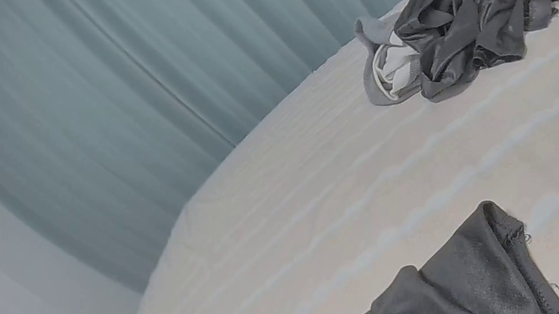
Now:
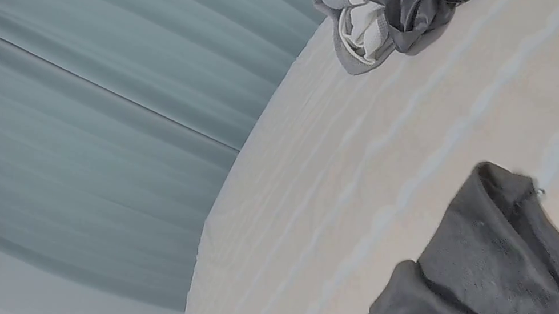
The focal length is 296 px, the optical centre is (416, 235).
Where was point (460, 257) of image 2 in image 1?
[459, 269]
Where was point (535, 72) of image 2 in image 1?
[538, 143]
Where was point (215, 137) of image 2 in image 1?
[216, 127]
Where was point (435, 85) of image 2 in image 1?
[452, 134]
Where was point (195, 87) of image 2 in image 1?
[208, 73]
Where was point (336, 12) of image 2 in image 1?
[373, 46]
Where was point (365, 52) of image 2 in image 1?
[391, 88]
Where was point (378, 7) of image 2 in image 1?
[414, 53]
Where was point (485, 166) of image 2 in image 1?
[488, 204]
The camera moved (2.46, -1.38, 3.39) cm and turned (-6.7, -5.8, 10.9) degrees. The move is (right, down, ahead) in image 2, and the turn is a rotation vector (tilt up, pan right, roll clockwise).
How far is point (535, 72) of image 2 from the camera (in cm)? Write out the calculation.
Match in image 1: (538, 143)
Lens distortion: too large to triangulate
Depth ≈ 16.3 cm
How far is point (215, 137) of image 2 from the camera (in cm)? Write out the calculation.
Match in image 1: (216, 127)
Lens distortion: too large to triangulate
Depth ≈ 134.9 cm
